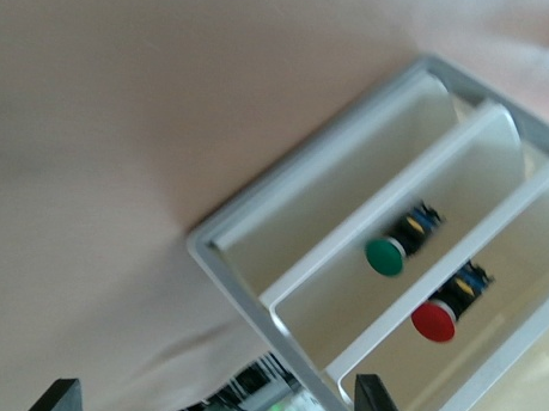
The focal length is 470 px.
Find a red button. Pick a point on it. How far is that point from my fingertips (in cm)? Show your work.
Where the fingertips would meet: pixel (221, 387), depth ≈ 16.4 cm
Red button: pixel (433, 320), depth ≈ 39.8 cm
Forward = object depth - fingertip depth = 39.8 - 16.4 = 23.4 cm
Right of the fingertips ≈ 16.8 cm
Down from the fingertips ≈ 3.2 cm
Distance = √(forward² + right² + down²) = √(23.4² + 16.8² + 3.2²) = 29.0 cm
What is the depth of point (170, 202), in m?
0.335
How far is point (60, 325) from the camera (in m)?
0.354
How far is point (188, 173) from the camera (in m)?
0.325
